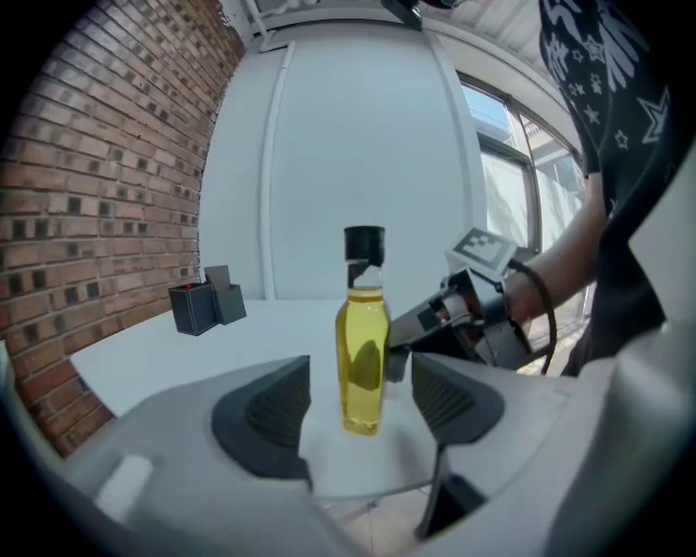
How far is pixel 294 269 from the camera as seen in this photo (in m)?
0.636

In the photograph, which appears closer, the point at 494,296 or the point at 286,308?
the point at 494,296

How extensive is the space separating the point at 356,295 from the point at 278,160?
29.36 inches

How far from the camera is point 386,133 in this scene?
56.7 cm

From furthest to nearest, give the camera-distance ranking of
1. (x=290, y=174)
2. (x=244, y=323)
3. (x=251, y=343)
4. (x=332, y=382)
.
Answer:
(x=290, y=174), (x=244, y=323), (x=251, y=343), (x=332, y=382)

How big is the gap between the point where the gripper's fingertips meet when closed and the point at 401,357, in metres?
0.073

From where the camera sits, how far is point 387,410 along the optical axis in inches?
6.08

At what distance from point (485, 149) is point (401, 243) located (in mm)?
1033

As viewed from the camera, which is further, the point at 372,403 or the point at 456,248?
the point at 456,248

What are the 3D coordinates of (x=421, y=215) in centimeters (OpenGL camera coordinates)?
(27.4, 24.5, -62.2)

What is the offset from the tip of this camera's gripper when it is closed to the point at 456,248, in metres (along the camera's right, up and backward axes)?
(0.105, 0.083, -0.054)

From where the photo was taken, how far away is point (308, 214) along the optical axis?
60.9 centimetres

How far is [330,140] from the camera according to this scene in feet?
1.860

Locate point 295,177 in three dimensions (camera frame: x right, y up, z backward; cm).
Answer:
(-23.9, 39.6, -58.4)

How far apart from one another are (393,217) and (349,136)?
15.64 inches

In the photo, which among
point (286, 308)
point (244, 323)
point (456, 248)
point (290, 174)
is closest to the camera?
point (456, 248)

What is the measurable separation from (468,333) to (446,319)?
32mm

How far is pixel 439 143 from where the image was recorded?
566 millimetres

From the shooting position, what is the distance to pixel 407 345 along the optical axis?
0.522 feet

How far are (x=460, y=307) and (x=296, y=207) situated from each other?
64.3 cm

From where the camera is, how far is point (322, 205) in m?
0.607

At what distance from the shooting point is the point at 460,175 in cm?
58.5

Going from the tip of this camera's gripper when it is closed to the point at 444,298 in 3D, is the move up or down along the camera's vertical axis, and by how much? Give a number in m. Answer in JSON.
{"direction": "up", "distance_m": 0.030}

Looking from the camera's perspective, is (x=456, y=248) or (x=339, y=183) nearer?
(x=456, y=248)

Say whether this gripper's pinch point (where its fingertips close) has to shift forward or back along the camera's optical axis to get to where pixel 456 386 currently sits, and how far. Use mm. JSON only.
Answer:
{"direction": "back", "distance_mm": 57}

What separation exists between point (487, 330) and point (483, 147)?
1354 mm

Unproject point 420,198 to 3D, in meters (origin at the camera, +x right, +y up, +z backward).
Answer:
(0.271, 0.317, -0.610)
